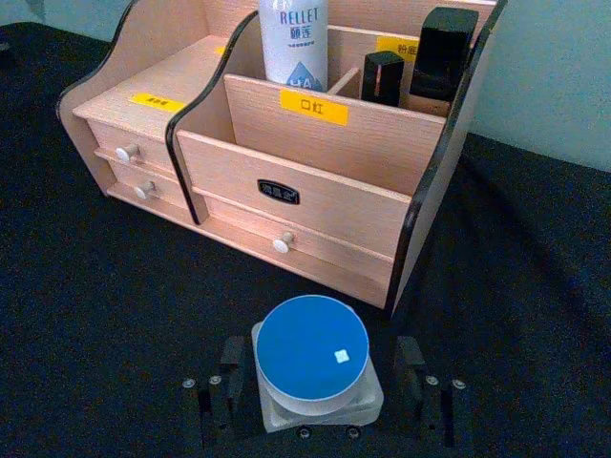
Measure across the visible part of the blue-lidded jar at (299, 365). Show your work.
Real span: about 5.2 cm
Endpoints: (256, 371), (369, 356)
Apparent span = sqrt((369 - 256)^2 + (371 - 356)^2) = 114 px
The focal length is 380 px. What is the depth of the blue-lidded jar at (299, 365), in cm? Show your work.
Distance = focal length * real span / apparent span = 380 * 5.2 / 114 = 17.3 cm
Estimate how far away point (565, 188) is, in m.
0.315
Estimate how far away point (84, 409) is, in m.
0.216
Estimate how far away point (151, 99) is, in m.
0.295
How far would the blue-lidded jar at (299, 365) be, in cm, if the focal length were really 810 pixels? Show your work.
Distance = focal length * real span / apparent span = 810 * 5.2 / 114 = 36.9 cm
